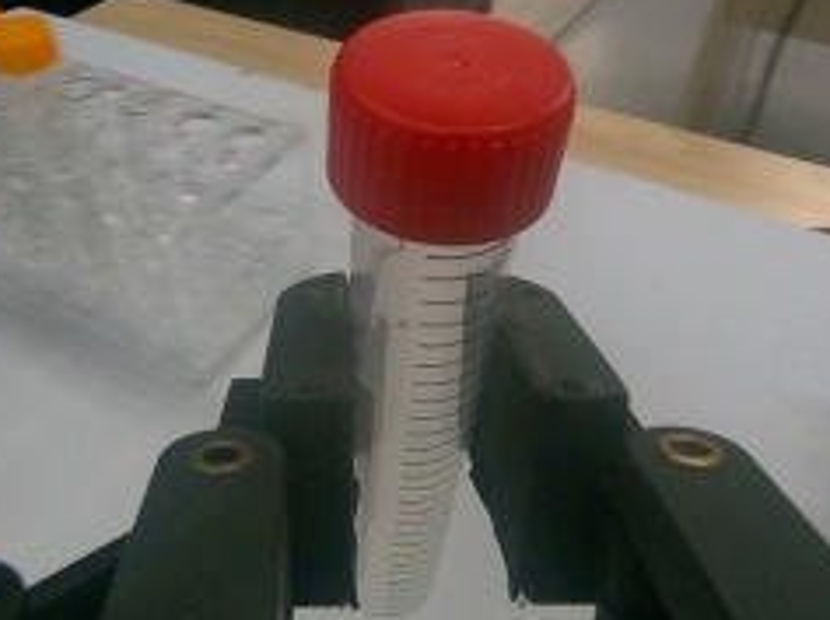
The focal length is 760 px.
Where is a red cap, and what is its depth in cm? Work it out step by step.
Pixel: (453, 85)
Endpoints: (329, 122), (567, 133)
Size in pixels = sqrt((567 - 329)^2 + (133 - 122)^2) = 238 px
True size ≈ 1.9 cm
Distance from the camera = focal length * true size / size in pixels = 760 * 1.9 / 238 = 6.1 cm
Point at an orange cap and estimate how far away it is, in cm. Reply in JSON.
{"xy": [19, 40], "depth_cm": 23.3}
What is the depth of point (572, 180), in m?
0.390
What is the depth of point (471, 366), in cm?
8.2
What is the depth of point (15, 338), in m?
0.313
